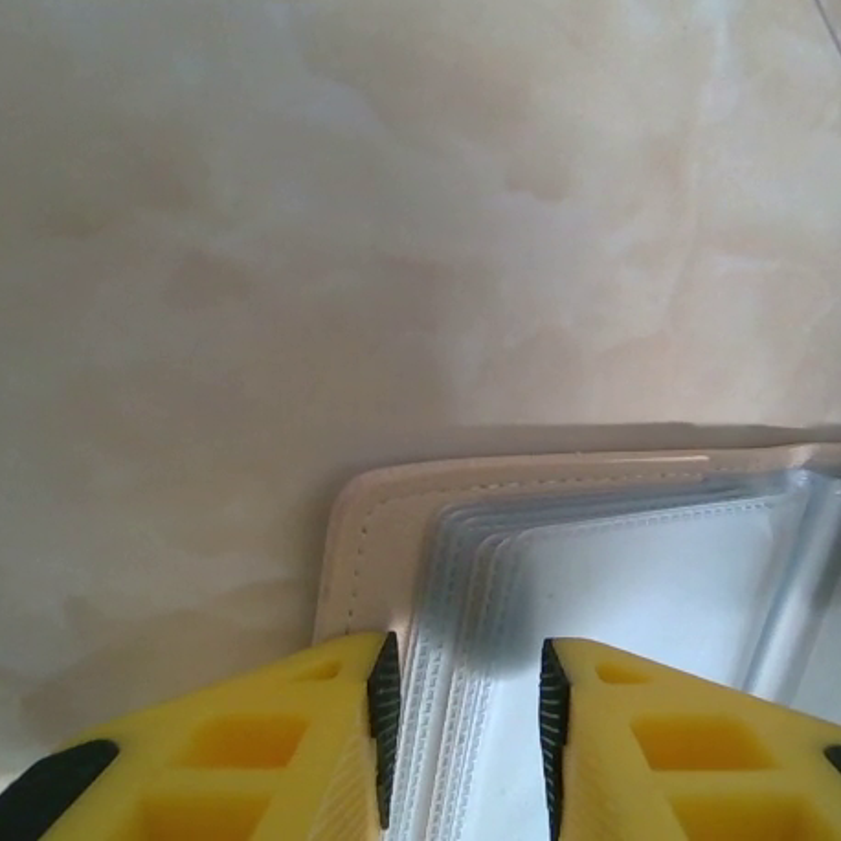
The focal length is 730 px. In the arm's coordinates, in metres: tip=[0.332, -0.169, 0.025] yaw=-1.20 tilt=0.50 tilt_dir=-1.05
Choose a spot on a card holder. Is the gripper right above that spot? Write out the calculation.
Card holder: pixel (661, 566)
Where the gripper would land: (435, 622)
Offset right in the image ≈ 0.040 m
Offset up in the image ≈ -0.002 m
Image right, in the arm's axes = (cos(yaw), sin(yaw)) = (cos(-1.20), sin(-1.20)) = (0.362, -0.932)
Image up, in the arm's axes = (-sin(yaw), cos(yaw)) = (0.932, 0.362)
Move = offset right × image right + offset up × image up = 0.040 × (0.362, -0.932) + (-0.002) × (0.932, 0.362) = (0.013, -0.038) m
Goal = tip + move = (0.332, -0.169) + (0.013, -0.038) = (0.345, -0.207) m
Distance to move = √(0.013² + (-0.038)²) = 0.040 m
Lined up (within 0.02 m)? 0.040 ≥ 0.02, so no
